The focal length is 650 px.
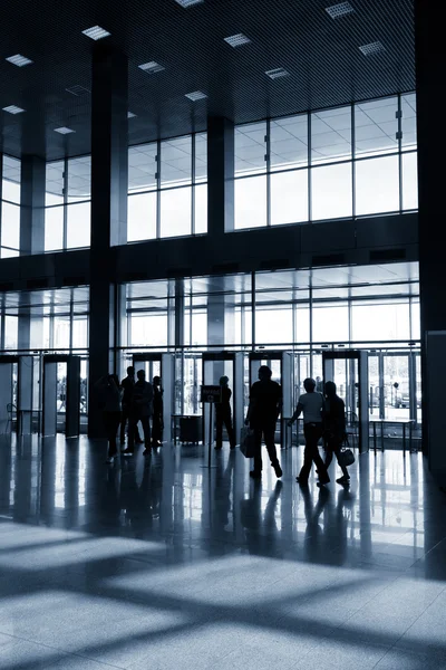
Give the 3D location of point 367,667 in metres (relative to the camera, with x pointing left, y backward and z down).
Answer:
(-0.81, -3.61, 1.85)

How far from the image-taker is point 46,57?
1515 cm

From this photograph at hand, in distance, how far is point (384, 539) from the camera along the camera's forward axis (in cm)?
646

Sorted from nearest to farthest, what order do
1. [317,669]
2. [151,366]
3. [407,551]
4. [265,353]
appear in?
[317,669]
[407,551]
[265,353]
[151,366]

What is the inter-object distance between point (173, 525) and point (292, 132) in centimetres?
1436

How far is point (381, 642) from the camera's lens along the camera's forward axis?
395cm

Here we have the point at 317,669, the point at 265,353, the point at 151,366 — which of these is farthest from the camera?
the point at 151,366

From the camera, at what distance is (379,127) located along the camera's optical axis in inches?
695

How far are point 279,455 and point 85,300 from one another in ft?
32.1

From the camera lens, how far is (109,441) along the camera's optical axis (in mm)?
12656

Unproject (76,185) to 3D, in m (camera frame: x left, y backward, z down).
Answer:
(5.00, -22.08, -5.08)

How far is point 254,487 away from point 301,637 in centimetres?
556

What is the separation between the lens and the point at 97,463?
11.9m

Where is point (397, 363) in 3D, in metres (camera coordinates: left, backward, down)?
(-4.70, -17.42, 0.77)

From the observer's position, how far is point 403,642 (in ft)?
12.9

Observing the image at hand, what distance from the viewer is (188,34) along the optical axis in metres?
14.1

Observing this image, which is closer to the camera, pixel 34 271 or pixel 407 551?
pixel 407 551

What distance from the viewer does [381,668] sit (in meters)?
3.59

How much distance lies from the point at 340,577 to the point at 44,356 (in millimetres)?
13695

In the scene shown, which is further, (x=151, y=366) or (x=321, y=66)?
(x=151, y=366)

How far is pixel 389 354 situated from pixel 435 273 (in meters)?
6.41

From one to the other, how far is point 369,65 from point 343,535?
501 inches

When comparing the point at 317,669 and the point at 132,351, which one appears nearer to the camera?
the point at 317,669
